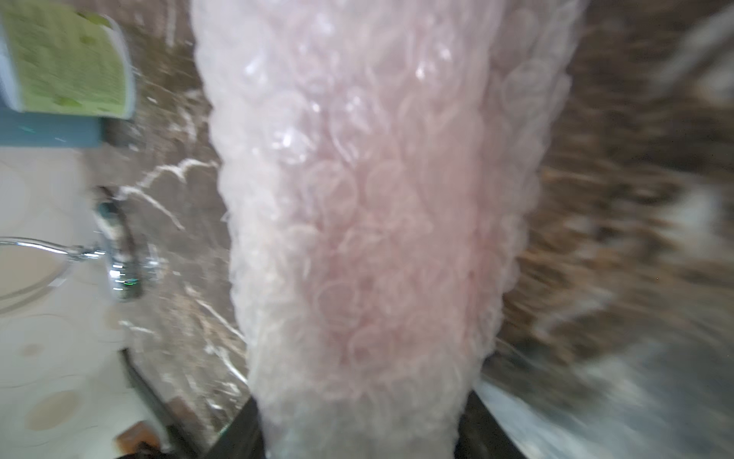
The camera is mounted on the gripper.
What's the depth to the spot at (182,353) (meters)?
0.290 meters.
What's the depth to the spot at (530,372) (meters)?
0.088 meters.
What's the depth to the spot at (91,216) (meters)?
0.304 meters.
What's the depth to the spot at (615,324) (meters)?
0.072 meters.
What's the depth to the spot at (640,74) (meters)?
0.060 meters.
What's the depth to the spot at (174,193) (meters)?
0.212 meters.
